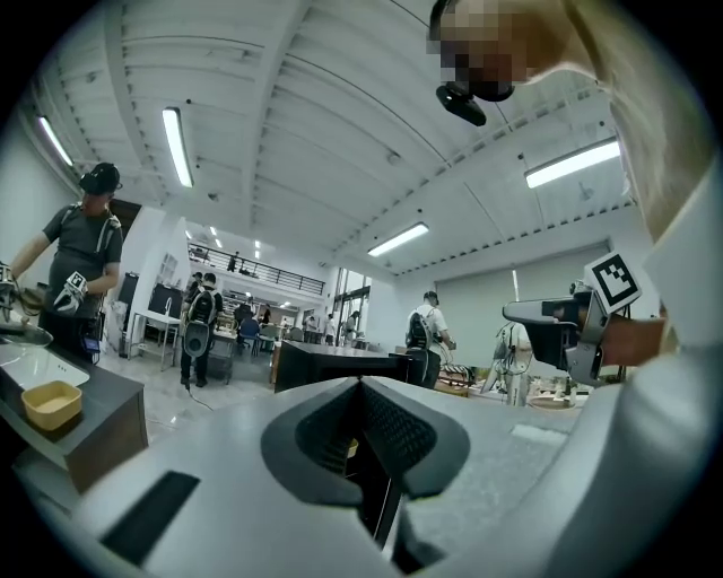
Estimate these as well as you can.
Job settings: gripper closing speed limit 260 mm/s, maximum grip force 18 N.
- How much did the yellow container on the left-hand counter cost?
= I can't tell its price from the photo.
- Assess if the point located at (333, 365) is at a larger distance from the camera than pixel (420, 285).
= no
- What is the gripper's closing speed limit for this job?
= 260 mm/s
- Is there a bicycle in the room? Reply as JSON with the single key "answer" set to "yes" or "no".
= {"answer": "no"}
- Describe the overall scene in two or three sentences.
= This is a wide fisheye view of a large, bright indoor workspace with a white ribbed ceiling and long strip lights. Several people stand around the room, some wearing backpack-like gear, and a railing runs along an upper level at the back. Dark gripper jaws sit in the foreground, with counters and tables around the room.
